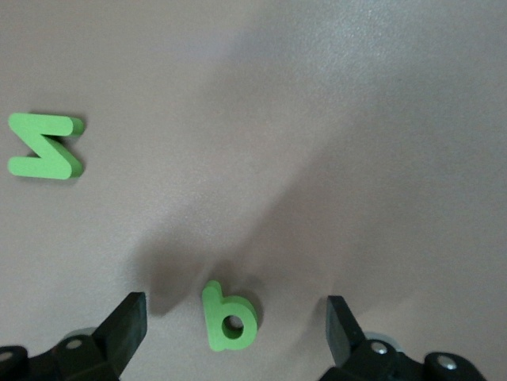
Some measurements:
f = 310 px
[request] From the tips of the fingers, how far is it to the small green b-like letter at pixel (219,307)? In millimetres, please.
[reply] The gap from the gripper tips to the small green b-like letter at pixel (219,307) is around 23 millimetres.
